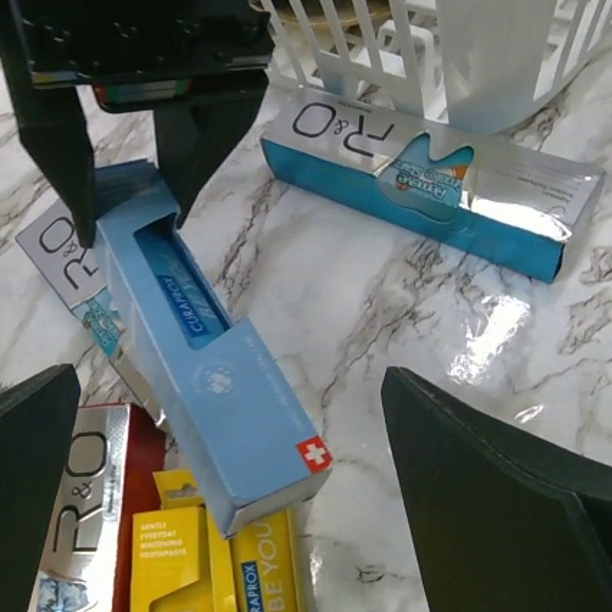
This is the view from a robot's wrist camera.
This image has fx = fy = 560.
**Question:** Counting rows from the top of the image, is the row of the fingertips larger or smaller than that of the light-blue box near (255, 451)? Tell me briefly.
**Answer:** The row number is smaller for the fingertips.

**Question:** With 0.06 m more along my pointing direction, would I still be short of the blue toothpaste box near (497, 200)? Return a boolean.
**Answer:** True

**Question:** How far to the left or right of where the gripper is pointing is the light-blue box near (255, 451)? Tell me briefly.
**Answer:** About 0.008 m to the right, I think.

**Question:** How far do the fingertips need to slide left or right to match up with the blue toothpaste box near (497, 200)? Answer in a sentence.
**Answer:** That's 0.134 m to the right.

